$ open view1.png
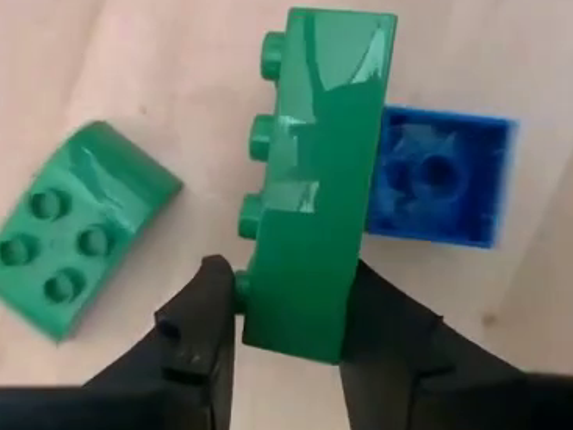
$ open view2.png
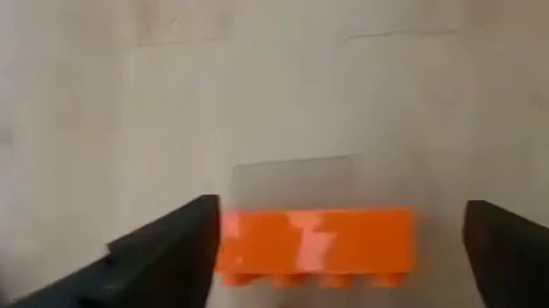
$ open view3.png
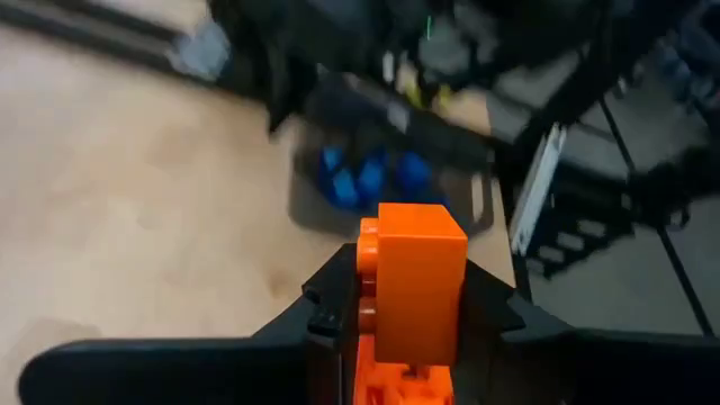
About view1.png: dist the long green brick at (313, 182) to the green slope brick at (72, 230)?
7.3 centimetres

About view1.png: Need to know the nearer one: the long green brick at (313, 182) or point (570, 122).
the long green brick at (313, 182)

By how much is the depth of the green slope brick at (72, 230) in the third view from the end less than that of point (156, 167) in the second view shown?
5.7 centimetres

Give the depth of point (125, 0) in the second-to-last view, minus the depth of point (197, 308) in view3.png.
-9.3 centimetres

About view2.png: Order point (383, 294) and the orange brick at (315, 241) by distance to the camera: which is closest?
the orange brick at (315, 241)

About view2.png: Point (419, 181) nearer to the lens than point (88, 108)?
yes

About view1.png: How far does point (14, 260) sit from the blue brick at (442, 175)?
11.2 centimetres

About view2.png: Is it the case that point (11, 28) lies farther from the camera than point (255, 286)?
yes

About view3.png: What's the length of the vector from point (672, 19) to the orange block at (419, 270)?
38.8 centimetres

